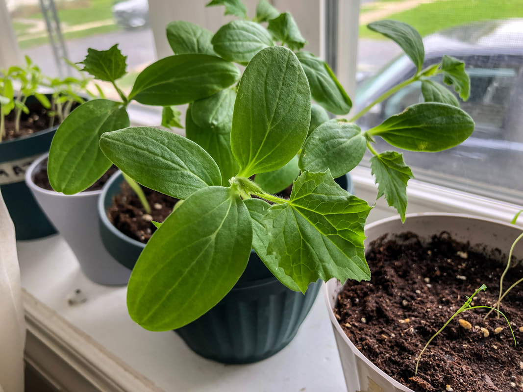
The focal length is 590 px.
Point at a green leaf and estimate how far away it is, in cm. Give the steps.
Pixel: (190, 260)
Endpoints: (141, 326), (239, 197)
Span in pixels = sqrt((239 - 141)^2 + (326 - 197)^2) = 162 px
True span ≈ 6.4 cm
Depth = focal length * true span / span in pixels = 590 * 6.4 / 162 = 23.3 cm
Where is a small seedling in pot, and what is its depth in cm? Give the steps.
Pixel: (457, 312)
Endpoints: (416, 361), (489, 306)
Span in pixels = sqrt((489 - 416)^2 + (361 - 306)^2) = 91 px
True span ≈ 4.5 cm
Depth = focal length * true span / span in pixels = 590 * 4.5 / 91 = 29.2 cm
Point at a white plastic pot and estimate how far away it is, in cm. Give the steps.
Pixel: (79, 229)
Endpoints: (33, 163), (118, 284)
Span in pixels = sqrt((118 - 33)^2 + (284 - 163)^2) = 148 px
True span ≈ 10.7 cm
Depth = focal length * true span / span in pixels = 590 * 10.7 / 148 = 42.7 cm
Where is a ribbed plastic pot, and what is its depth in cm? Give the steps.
Pixel: (238, 310)
Endpoints: (100, 228), (293, 337)
Span in pixels = sqrt((293 - 100)^2 + (337 - 228)^2) = 222 px
True span ≈ 12.5 cm
Depth = focal length * true span / span in pixels = 590 * 12.5 / 222 = 33.2 cm
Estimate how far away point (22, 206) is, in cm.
47.9
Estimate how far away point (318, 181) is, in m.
0.25
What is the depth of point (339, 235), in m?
0.24
